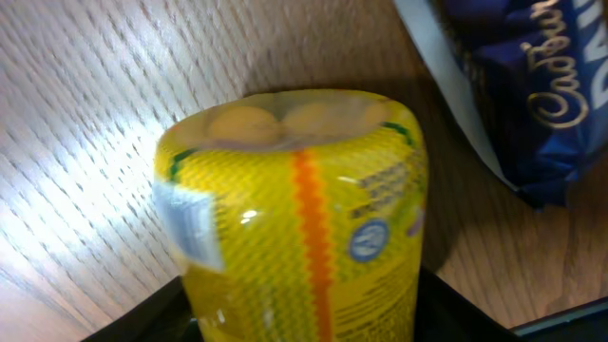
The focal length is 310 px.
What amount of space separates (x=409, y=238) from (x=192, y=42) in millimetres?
77

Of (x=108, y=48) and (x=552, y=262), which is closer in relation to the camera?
(x=108, y=48)

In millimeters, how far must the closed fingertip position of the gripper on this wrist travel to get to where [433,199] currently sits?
53

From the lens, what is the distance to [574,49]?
0.062m

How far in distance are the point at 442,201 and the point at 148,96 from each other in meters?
0.103

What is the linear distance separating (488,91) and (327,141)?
0.046 m

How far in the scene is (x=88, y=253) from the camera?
11.9 centimetres

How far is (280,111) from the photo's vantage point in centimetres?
7.9

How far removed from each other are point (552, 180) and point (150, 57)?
0.115 metres

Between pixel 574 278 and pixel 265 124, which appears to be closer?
pixel 265 124

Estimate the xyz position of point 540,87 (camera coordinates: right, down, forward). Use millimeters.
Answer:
(51, -18, 67)

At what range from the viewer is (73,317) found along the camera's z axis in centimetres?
13.5

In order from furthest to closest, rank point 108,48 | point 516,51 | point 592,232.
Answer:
point 592,232 > point 108,48 > point 516,51

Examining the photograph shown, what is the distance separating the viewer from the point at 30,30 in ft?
0.279

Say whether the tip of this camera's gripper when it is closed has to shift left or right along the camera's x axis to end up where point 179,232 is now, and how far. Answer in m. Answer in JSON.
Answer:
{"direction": "left", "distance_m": 0.024}

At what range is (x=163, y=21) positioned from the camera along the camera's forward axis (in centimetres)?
8.4

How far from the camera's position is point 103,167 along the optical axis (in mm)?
103

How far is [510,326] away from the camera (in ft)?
0.450

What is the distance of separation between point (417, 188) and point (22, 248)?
0.478 feet

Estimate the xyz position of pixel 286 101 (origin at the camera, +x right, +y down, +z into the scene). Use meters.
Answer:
(-0.006, -0.019, 0.085)

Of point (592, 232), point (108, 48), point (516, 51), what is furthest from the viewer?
point (592, 232)

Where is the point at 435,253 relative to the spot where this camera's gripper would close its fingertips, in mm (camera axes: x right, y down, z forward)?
(51, -2, 23)

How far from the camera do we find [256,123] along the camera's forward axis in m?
0.072

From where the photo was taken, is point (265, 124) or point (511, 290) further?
point (511, 290)

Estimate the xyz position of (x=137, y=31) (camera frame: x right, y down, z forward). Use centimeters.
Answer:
(-4.7, -3.9, 8.5)

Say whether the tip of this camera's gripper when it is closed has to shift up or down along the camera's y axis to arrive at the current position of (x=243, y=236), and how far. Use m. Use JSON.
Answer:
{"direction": "up", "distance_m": 0.022}

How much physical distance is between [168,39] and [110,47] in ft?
0.057
